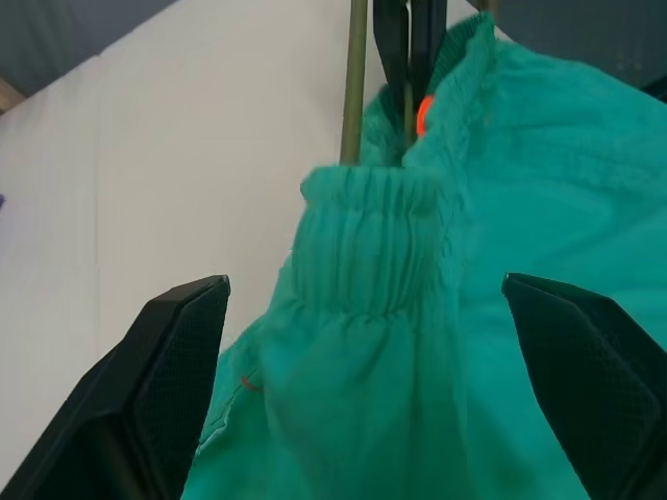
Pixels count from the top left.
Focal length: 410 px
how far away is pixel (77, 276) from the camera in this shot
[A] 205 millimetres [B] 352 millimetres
[B]
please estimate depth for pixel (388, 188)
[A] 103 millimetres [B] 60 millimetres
[A]
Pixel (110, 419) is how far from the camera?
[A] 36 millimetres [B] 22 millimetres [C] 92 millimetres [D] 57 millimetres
[D]
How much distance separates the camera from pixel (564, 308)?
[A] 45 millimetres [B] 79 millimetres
[B]
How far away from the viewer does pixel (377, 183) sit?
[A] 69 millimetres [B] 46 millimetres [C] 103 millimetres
[C]
